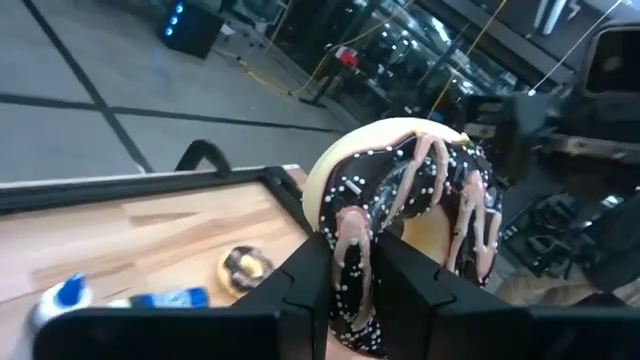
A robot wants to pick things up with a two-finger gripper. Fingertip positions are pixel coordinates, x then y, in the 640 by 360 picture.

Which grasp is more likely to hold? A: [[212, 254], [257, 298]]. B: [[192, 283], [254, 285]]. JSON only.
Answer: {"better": "A", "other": "finger_hits_object"}

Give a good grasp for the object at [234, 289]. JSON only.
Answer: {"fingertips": [[220, 253], [256, 292]]}

